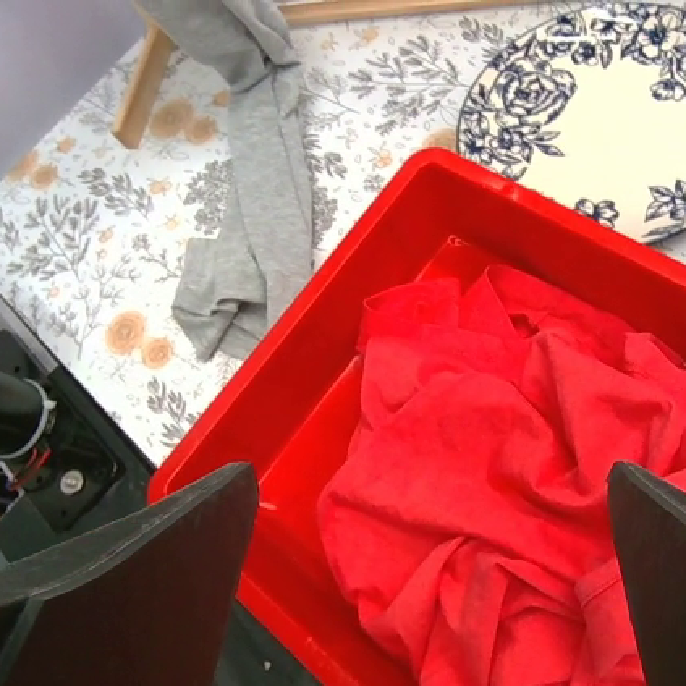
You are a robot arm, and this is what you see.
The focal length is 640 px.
Suppose a half-photo thumbnail must exclude the part of the red tray located at (x=447, y=217). Which half, left or right, should it show? Answer: left
Is the red cloth located at (x=505, y=395)'s pixel x-coordinate less than half the image width? Answer: no
